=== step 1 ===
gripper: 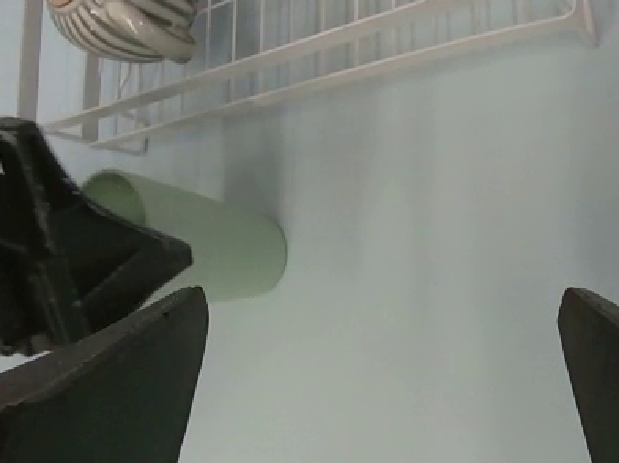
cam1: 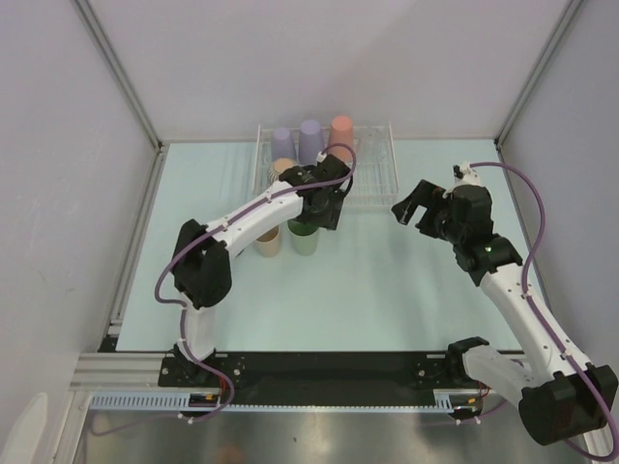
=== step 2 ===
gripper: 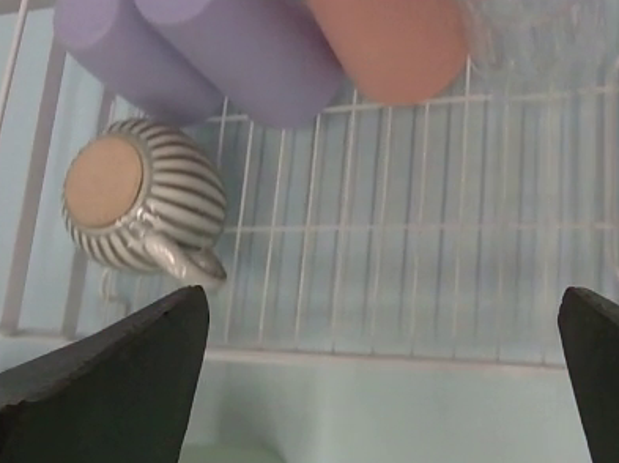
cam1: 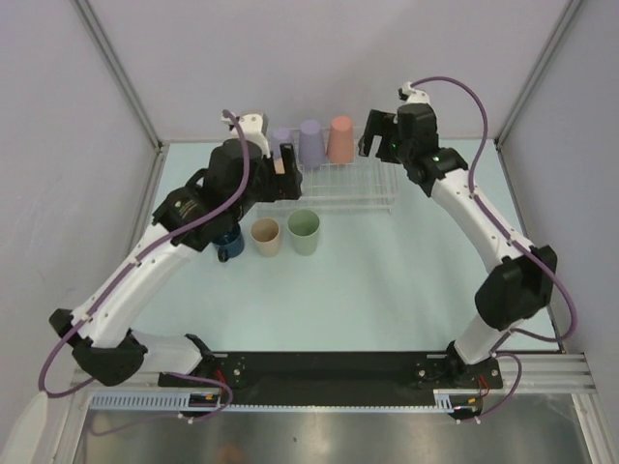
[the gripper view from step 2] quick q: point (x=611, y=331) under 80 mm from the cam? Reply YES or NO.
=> NO
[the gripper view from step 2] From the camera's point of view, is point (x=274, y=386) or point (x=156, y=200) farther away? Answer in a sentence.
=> Looking at point (x=156, y=200) and point (x=274, y=386), the one further back is point (x=274, y=386).
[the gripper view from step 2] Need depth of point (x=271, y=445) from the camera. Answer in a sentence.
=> Point (x=271, y=445) has a depth from the camera of 442 mm.
